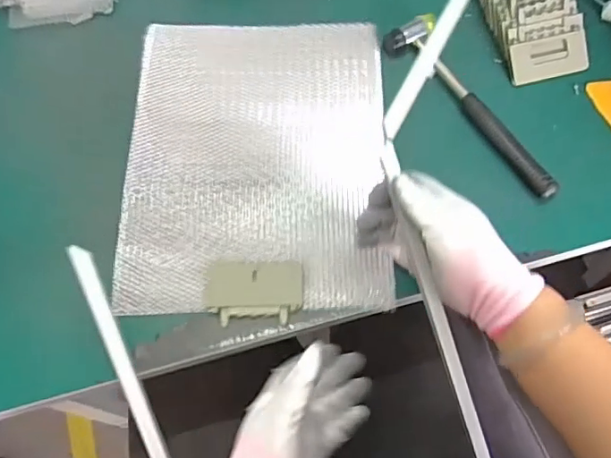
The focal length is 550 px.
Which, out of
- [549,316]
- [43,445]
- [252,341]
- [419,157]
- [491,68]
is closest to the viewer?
[549,316]

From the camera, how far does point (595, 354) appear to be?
378 mm

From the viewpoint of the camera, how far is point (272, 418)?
1.293ft

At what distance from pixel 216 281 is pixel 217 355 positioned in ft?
0.22

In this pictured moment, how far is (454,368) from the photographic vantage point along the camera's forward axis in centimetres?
44.5

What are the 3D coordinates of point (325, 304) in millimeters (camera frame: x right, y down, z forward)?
(18, 68, 491)

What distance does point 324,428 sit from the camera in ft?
1.51

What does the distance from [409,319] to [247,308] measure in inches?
7.07

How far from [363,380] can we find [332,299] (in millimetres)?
77

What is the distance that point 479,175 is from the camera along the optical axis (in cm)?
53.6

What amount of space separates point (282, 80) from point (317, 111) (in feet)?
0.18

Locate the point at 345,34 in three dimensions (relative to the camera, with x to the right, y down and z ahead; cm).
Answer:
(4.5, -21.1, 62.0)

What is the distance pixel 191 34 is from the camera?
630mm

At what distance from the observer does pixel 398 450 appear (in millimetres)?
553

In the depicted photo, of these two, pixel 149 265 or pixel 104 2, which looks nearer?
pixel 149 265

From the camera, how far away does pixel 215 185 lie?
54.5 centimetres

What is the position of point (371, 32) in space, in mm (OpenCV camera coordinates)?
(74, -214, 620)

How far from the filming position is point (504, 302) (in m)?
0.39

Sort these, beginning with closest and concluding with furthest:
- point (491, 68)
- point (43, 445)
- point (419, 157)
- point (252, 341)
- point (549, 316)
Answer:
point (549, 316)
point (252, 341)
point (419, 157)
point (491, 68)
point (43, 445)

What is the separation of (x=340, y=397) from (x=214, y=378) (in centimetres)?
21.5

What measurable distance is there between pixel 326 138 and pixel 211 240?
6.13 inches

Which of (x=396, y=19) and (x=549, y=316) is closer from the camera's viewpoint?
(x=549, y=316)

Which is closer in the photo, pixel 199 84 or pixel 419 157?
pixel 419 157
